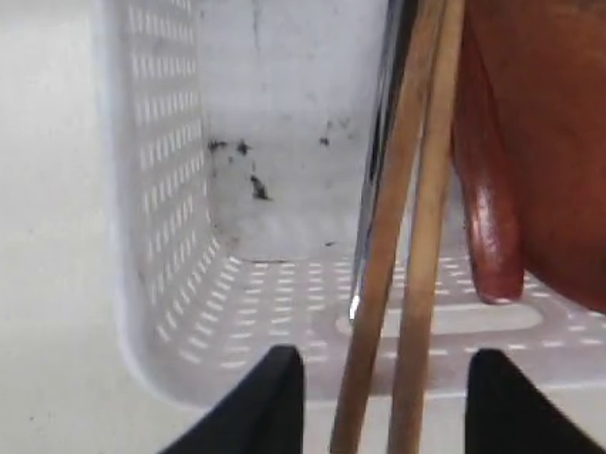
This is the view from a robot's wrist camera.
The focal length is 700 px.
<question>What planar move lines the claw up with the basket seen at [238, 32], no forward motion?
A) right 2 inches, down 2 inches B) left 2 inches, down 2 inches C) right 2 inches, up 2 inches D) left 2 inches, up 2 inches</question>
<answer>D</answer>
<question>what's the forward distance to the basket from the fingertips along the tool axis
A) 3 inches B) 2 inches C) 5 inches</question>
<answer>C</answer>
